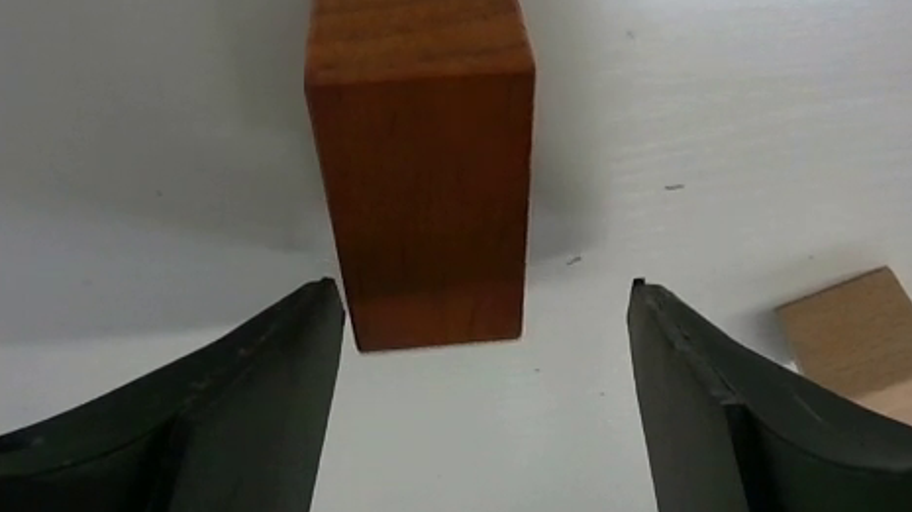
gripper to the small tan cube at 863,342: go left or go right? Right.
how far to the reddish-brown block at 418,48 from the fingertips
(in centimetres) About 6.3 cm.
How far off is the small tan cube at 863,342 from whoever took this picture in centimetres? About 17.9 cm.
